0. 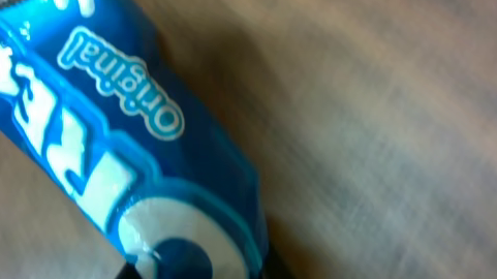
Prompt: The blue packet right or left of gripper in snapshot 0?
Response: Left.

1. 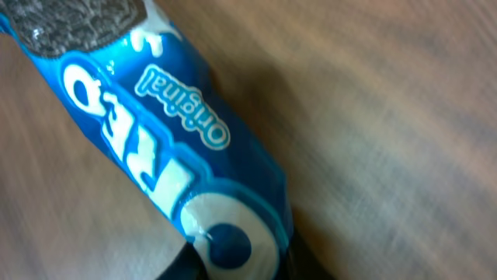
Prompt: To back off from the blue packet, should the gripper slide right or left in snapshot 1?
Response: Right.

